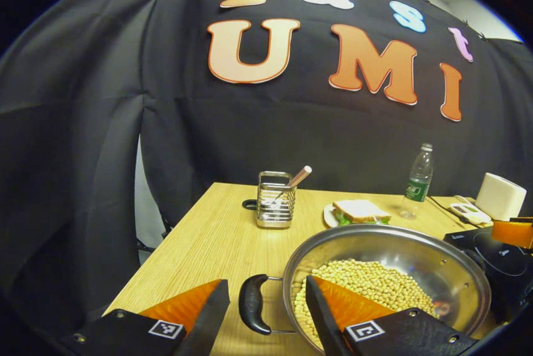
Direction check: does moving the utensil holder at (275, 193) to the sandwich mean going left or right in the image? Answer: right
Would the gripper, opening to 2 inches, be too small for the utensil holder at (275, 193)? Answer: yes
